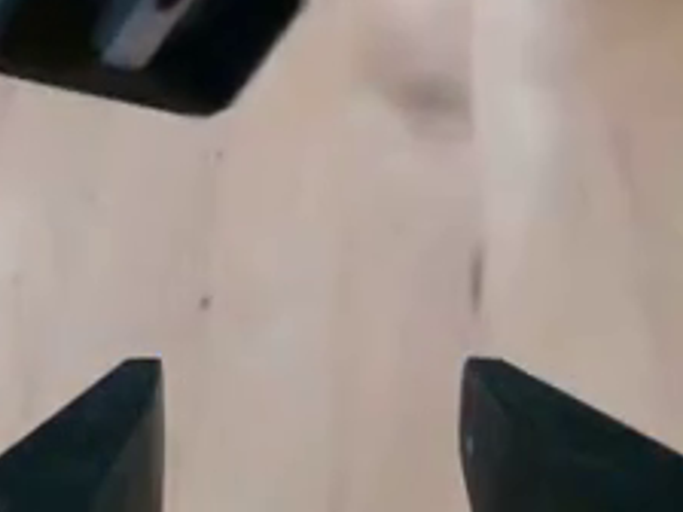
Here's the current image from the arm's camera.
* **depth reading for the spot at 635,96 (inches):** 15.1
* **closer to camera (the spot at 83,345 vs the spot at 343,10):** spot at 83,345
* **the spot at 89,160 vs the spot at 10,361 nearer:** spot at 10,361
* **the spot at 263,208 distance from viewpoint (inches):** 14.0
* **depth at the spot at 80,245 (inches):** 13.8
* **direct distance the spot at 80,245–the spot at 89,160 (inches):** 1.8
